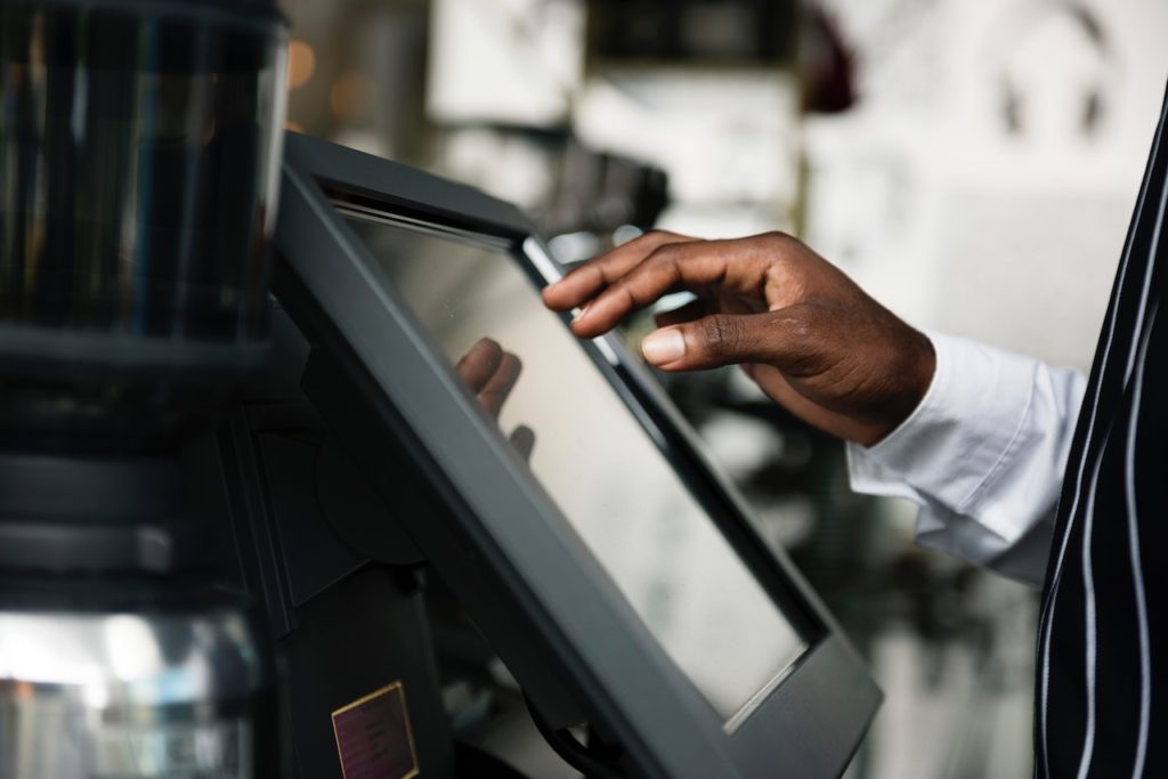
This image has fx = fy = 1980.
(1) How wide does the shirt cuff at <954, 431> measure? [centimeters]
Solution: About 8.1 centimeters
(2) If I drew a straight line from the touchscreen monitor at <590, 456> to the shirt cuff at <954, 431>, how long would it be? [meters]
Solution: About 0.278 meters
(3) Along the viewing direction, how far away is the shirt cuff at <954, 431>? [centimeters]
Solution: About 101.3 centimeters
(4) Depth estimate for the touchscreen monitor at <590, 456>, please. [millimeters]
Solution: About 806 millimeters
